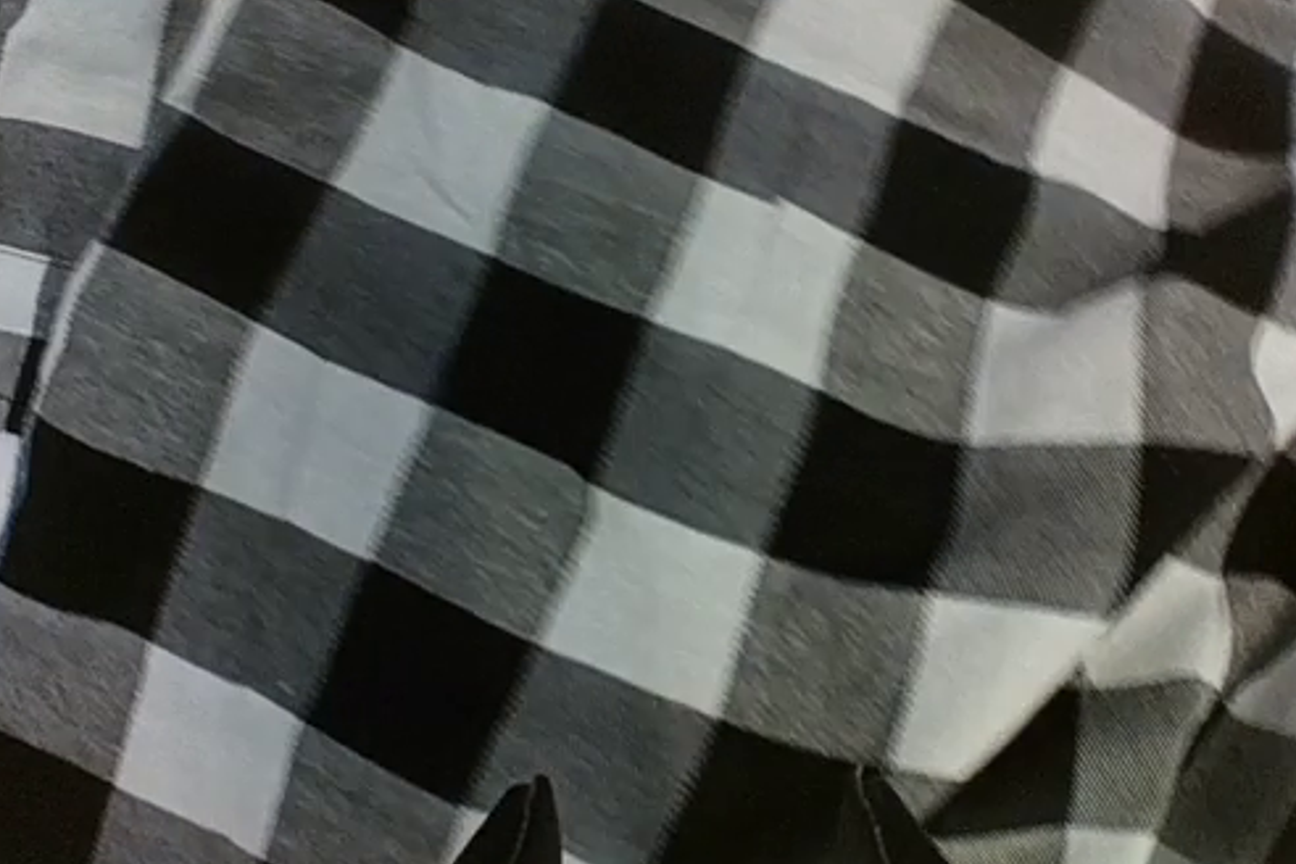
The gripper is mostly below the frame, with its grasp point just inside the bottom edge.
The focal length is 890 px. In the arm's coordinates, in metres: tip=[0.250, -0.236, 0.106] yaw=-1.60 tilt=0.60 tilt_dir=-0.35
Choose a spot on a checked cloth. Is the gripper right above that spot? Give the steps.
Checked cloth: at (794, 246)
Going straight down, the gripper lands at: (610, 666)
Error right in the picture ≈ 0.043 m
Error up in the picture ≈ 0.094 m
Picture right, in the arm's axes = (cos(yaw), sin(yaw)) = (cos(-1.60), sin(-1.60)) = (-0.029, -1.000)
Picture up, in the arm's axes = (-sin(yaw), cos(yaw)) = (1.000, -0.029)
Move = error right * picture right + error up * picture up = 0.043 * (-0.029, -1.000) + 0.094 * (1.000, -0.029) = (0.093, -0.046) m
Goal = tip + move = (0.250, -0.236) + (0.093, -0.046) = (0.343, -0.282) m
Length of the move = sqrt(0.093^2 + (-0.046)^2) = 0.104 m
Lined up (within 0.02 m)? 0.104 >= 0.02, so no
